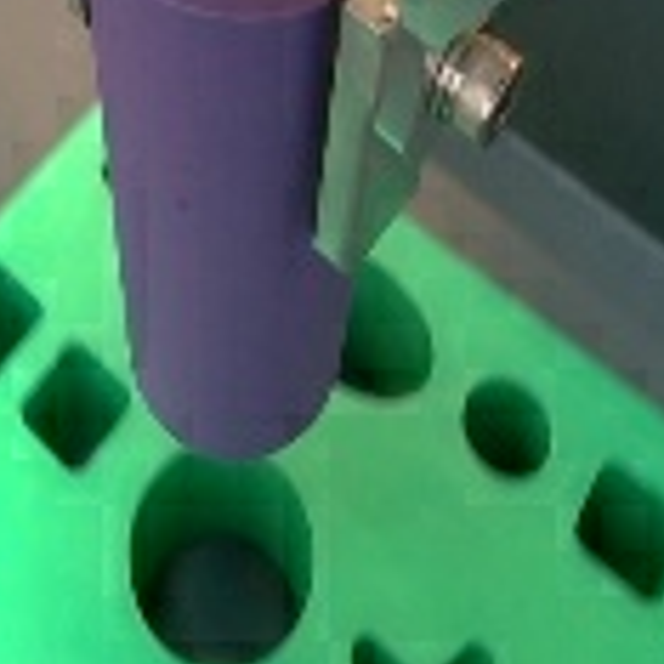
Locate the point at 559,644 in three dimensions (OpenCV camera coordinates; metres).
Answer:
(0.060, 0.063, 0.256)

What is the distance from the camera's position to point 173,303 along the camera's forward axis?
15.8 centimetres

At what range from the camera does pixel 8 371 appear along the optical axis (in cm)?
27.0

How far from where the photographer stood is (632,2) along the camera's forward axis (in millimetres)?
342

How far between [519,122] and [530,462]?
141 mm

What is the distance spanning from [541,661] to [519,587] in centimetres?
1.6

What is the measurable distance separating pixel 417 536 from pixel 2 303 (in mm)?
150

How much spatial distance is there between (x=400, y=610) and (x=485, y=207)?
0.167 metres

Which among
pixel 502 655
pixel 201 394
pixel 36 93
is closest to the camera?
pixel 201 394

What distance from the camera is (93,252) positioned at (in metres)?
0.292

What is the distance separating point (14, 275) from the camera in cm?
28.5

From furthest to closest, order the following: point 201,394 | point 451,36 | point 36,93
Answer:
1. point 36,93
2. point 201,394
3. point 451,36

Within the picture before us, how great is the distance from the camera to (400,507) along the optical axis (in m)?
0.267

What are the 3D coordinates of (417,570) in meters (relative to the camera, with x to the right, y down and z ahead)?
(0.023, 0.050, 0.260)

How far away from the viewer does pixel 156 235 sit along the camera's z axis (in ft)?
0.485

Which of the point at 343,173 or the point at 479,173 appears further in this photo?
the point at 479,173

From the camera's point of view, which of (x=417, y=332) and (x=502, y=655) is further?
(x=417, y=332)

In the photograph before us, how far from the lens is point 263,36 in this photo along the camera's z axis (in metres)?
0.116

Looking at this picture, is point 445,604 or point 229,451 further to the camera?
point 445,604

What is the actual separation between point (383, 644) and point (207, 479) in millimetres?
67

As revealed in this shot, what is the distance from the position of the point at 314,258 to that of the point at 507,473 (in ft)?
0.577

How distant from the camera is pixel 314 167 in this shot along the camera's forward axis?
13.9cm

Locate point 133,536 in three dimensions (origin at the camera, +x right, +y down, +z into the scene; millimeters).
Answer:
(-58, 45, 256)
